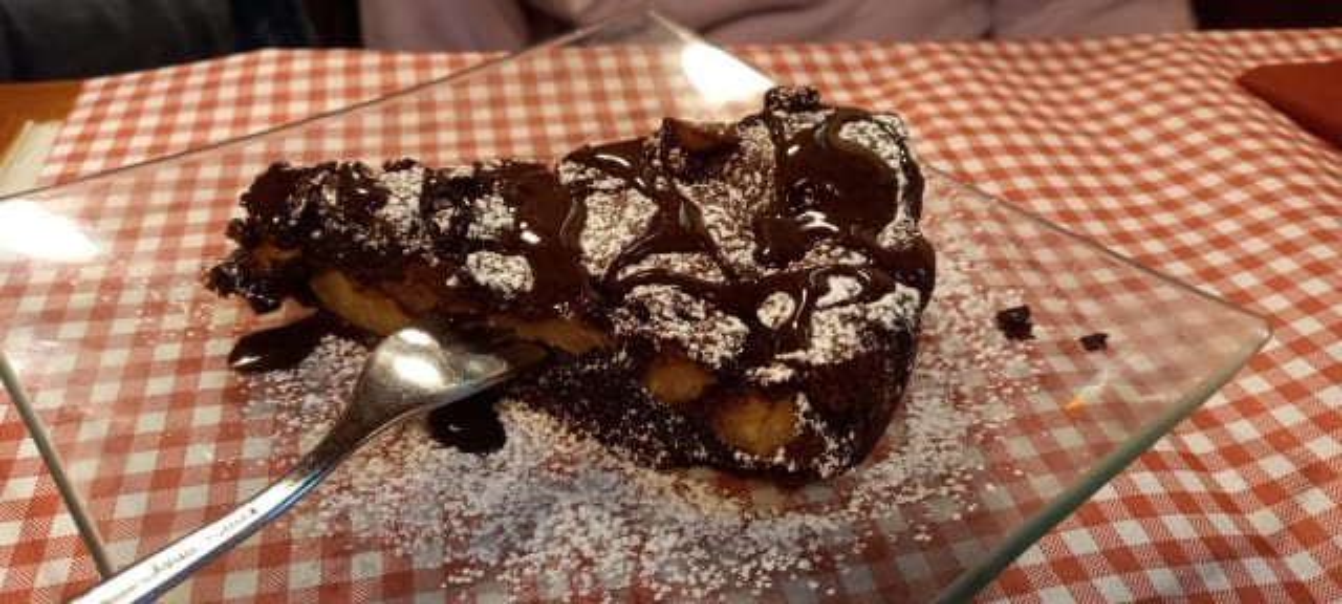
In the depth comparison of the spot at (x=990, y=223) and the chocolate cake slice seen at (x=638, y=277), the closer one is the chocolate cake slice seen at (x=638, y=277).
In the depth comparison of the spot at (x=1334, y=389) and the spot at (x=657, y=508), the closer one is the spot at (x=657, y=508).
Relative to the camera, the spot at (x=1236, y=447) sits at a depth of 0.327 m.
